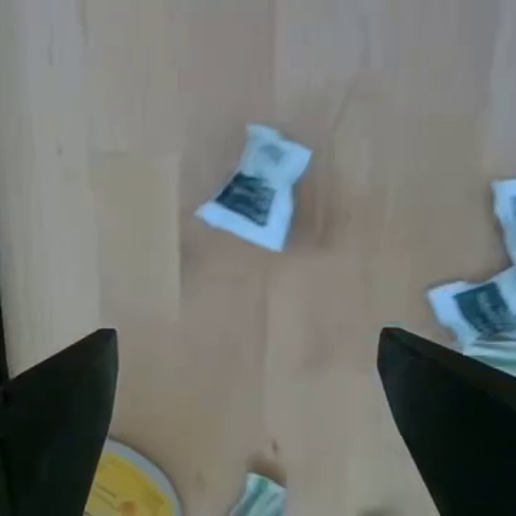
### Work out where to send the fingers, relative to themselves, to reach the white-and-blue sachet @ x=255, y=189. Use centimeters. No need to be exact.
1 to the right; 1 up; 12 forward

